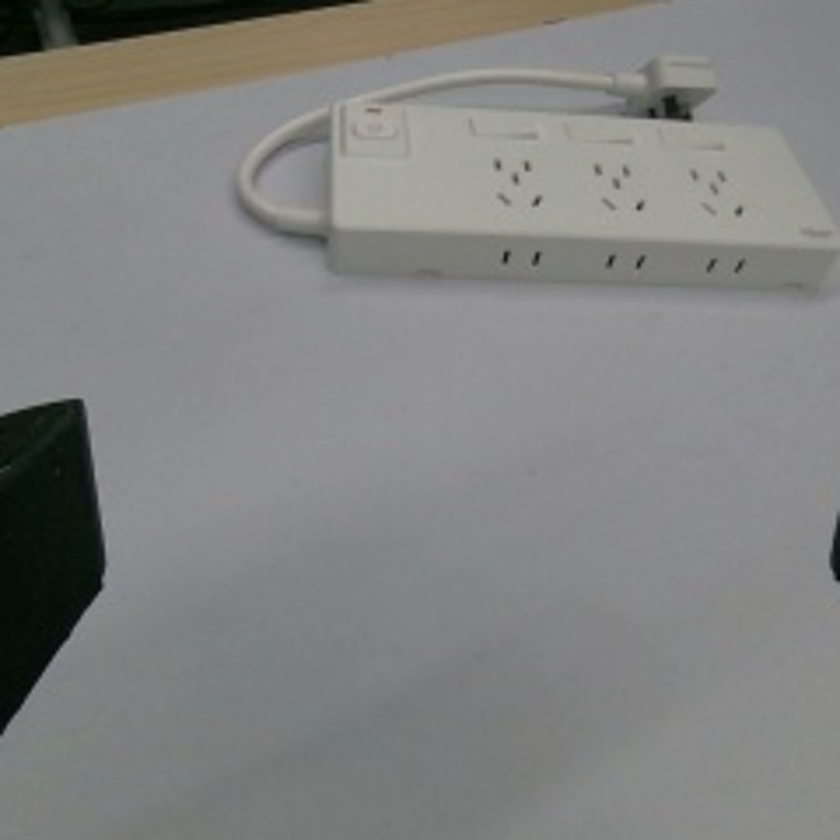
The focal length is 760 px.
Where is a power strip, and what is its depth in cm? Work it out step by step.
Pixel: (481, 194)
Edge pixels: (335, 186), (821, 200)
Apparent size = sqrt((821 - 335)^2 + (200 - 186)^2) = 486 px
Real size: about 20.9 cm
Distance from the camera = focal length * real size / apparent size = 760 * 20.9 / 486 = 32.7 cm
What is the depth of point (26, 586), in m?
0.076
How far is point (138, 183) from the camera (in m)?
0.330
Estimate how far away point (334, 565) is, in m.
0.232
